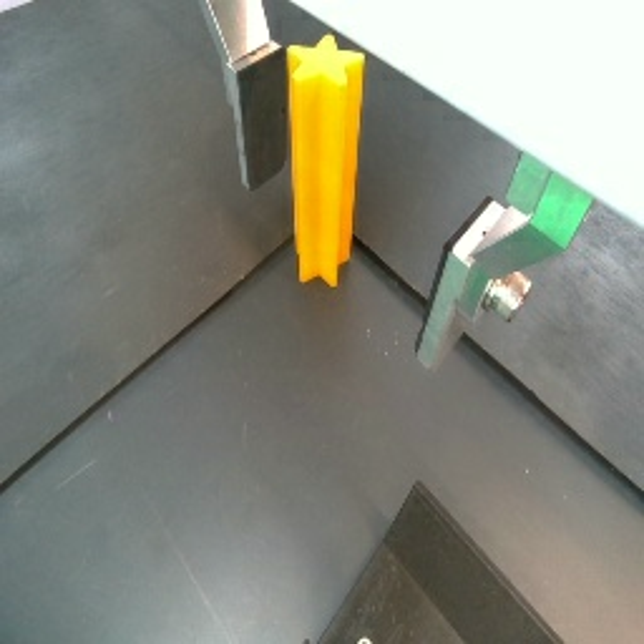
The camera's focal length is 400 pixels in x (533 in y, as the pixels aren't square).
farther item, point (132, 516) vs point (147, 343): Point (147, 343).
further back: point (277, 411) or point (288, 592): Point (277, 411).
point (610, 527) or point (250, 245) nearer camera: Point (610, 527).
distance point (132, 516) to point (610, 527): 33.6 cm.
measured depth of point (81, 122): 29.6 cm.
